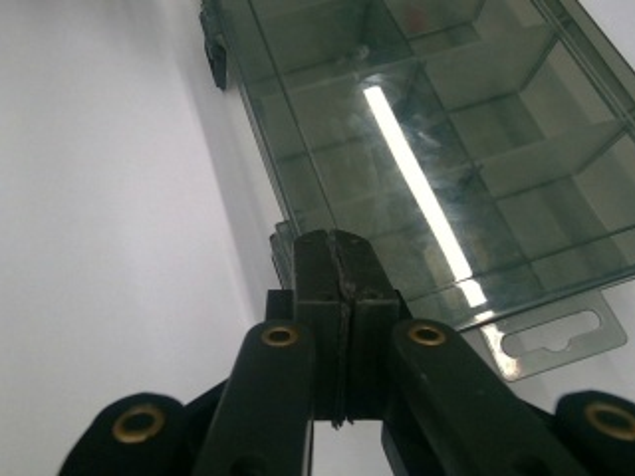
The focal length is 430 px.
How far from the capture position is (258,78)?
0.517ft

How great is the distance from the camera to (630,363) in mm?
172

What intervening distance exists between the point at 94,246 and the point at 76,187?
3.2 cm

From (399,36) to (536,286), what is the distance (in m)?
0.11

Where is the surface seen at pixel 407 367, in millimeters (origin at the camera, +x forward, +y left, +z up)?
(66, -13, -20)

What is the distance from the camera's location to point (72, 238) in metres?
0.18

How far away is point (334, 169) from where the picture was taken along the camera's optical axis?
0.15 meters

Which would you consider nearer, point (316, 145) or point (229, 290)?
point (316, 145)

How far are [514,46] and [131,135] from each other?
172 mm

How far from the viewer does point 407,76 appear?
0.17m

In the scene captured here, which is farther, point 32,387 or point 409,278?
point 32,387

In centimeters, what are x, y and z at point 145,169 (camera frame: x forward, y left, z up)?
(19.5, 7.9, 3.2)

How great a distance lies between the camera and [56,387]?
0.16 metres

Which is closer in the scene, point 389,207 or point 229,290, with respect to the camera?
point 389,207

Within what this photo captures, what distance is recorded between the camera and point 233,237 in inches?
7.23

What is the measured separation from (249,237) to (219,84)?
0.266 ft

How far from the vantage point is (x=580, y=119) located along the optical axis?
0.583 ft

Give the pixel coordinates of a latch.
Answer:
(280, 246)
